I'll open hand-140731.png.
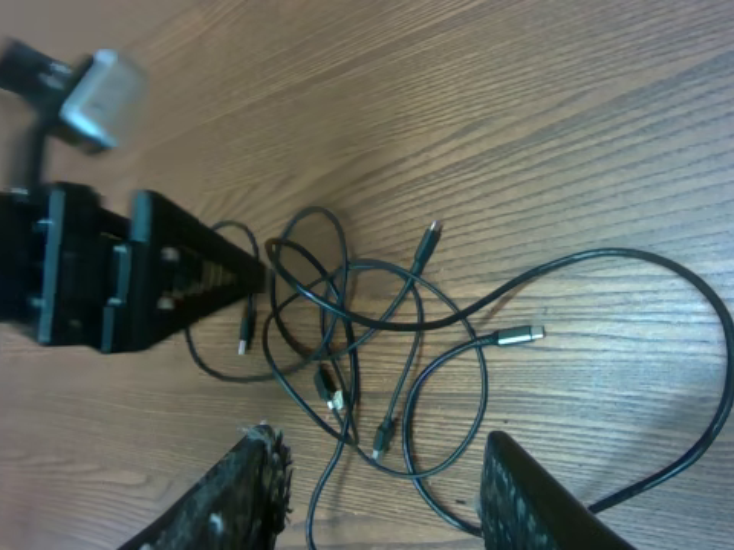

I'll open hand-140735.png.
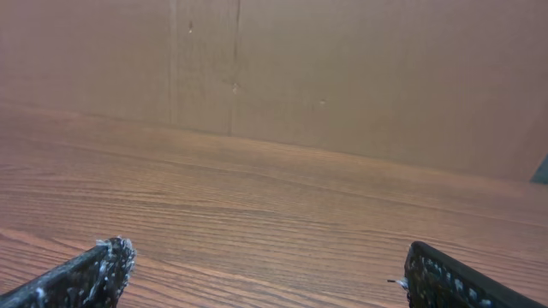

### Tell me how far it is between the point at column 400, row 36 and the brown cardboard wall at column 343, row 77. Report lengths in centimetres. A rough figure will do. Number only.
13

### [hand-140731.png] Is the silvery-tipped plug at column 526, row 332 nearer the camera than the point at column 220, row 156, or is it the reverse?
silvery-tipped plug at column 526, row 332

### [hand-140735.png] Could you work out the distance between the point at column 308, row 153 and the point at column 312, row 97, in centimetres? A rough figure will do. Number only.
12

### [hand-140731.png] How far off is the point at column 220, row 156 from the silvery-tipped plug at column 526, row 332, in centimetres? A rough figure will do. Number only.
37

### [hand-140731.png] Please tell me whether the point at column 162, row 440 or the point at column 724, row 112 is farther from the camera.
point at column 162, row 440

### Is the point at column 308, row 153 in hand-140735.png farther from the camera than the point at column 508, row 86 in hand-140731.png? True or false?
True.

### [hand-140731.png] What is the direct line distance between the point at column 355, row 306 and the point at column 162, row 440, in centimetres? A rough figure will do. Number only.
27

